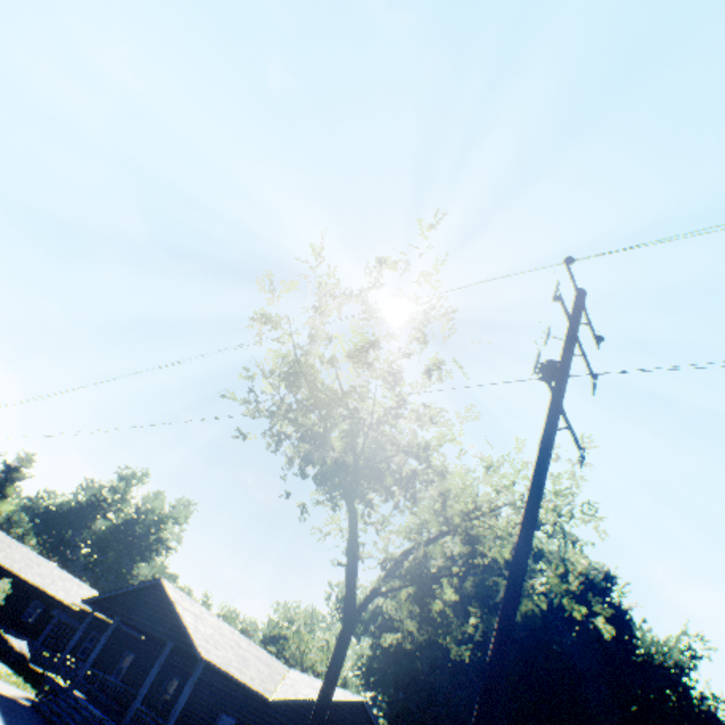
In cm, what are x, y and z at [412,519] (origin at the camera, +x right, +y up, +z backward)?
(234, -761, -2452)

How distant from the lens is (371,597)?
17.3 metres

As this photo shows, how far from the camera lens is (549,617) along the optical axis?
36.5m

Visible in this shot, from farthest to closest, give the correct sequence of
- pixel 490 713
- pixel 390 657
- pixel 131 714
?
pixel 390 657 > pixel 131 714 > pixel 490 713

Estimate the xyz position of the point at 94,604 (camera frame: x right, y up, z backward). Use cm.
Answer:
(-1423, -1283, -2501)

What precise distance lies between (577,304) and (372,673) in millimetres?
44877

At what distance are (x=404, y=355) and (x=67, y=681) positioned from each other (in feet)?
72.5

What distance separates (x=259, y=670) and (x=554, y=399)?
2139cm

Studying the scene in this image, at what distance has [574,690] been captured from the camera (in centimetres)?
4123

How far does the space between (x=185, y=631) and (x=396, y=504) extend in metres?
10.7

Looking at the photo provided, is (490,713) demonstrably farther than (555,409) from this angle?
No

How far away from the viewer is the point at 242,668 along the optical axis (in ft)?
67.7

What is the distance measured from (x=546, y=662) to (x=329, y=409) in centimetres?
3036

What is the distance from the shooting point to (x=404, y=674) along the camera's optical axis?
34925 mm

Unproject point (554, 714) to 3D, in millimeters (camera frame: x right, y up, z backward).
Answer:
(15257, -28351, -40670)

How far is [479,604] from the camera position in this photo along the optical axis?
662 inches

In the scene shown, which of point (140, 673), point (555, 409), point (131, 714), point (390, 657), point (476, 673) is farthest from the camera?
point (476, 673)

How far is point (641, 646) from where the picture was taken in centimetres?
4008

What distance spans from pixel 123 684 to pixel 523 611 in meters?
21.8

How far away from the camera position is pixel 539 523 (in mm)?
21650

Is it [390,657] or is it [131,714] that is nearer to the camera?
[131,714]

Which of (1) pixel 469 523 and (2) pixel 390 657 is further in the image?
(2) pixel 390 657

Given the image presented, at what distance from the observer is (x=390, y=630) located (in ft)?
133
